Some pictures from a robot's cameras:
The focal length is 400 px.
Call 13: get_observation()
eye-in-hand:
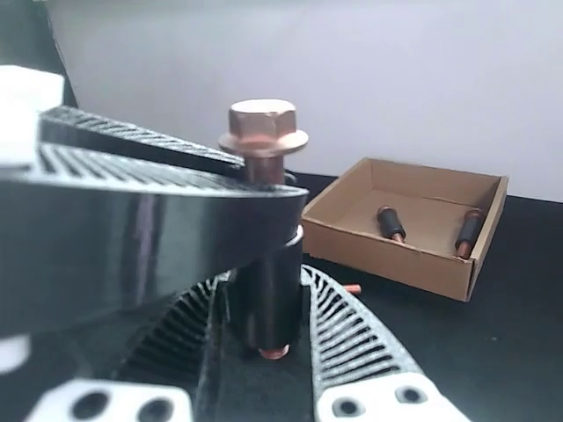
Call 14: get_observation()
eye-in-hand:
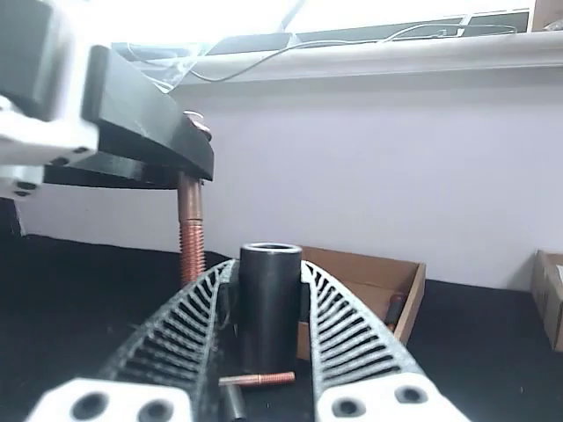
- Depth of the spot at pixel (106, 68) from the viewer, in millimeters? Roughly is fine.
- 115 mm
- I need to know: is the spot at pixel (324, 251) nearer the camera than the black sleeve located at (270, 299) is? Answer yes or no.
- no
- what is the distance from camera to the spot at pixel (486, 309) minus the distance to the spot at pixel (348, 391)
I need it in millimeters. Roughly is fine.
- 348 mm
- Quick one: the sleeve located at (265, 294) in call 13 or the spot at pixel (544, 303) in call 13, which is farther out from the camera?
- the spot at pixel (544, 303) in call 13
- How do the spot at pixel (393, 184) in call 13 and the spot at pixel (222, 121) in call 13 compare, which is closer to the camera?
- the spot at pixel (393, 184) in call 13
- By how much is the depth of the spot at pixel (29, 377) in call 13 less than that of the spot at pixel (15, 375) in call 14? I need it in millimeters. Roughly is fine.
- 69 mm
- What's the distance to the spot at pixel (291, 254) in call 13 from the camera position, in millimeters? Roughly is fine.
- 113 mm
